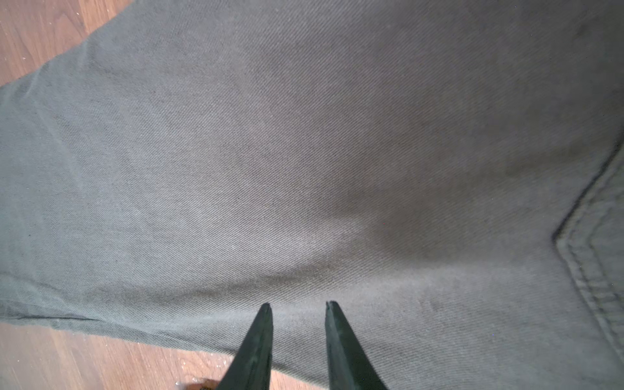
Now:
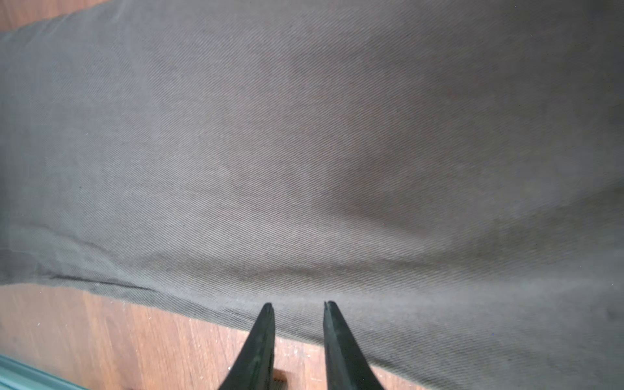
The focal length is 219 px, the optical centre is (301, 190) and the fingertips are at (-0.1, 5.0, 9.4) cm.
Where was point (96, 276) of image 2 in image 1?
[55, 313]
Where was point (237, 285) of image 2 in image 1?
[159, 310]
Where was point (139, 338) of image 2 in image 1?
[101, 365]
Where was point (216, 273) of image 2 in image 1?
[143, 301]
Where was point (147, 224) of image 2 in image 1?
[87, 262]
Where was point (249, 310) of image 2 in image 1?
[176, 331]
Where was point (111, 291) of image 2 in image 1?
[69, 325]
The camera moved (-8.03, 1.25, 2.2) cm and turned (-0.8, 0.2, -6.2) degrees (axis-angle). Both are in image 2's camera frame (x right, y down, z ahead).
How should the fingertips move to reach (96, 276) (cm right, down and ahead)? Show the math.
Same point in image 1: (55, 313)
Lens distortion: small
With the camera's turn undone = (55, 313) rotated by (0.8, -0.2, 6.2) degrees = (43, 282)
Disparity in x = 43 − 96 = -53 px
Pixels from centre = 43 − 301 = -258 px
Depth = (focal length × move right − pixels from centre × move ahead) ÷ disparity = (219 × (-8.03) − (-258) × 2.2) ÷ (-53) = (-1758.57 − (-567.6)) ÷ (-53) = -1190.97 ÷ (-53) = 22.5 cm
Right of the camera ≈ -21.1 cm
Down from the camera ≈ 8.3 cm
From the fingertips = (right, down, depth) − fingertips = (-21.1, 8.3, 22.5) − (-0.1, 5.0, 9.4) = (-21.0, 3.3, 13.1) cm
If I closed now, would that point be between the fingertips? no
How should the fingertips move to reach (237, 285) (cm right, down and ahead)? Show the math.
Same point in image 1: (159, 310)
Lens distortion: small
With the camera's turn undone = (159, 310) rotated by (0.8, -0.2, 6.2) degrees = (147, 290)
Disparity in x = 147 − 237 = -90 px
Pixels from centre = 147 − 301 = -154 px
Depth = (focal length × move right − pixels from centre × move ahead) ÷ disparity = (219 × (-8.03) − (-154) × 2.2) ÷ (-90) = (-1758.57 − (-338.8)) ÷ (-90) = -1419.77 ÷ (-90) = 15.8 cm
Right of the camera ≈ -4.6 cm
Down from the camera ≈ 6.4 cm
From the fingertips = (right, down, depth) − fingertips = (-4.6, 6.4, 15.8) − (-0.1, 5.0, 9.4) = (-4.5, 1.4, 6.4) cm
If I closed now, would that point be between the fingertips? no
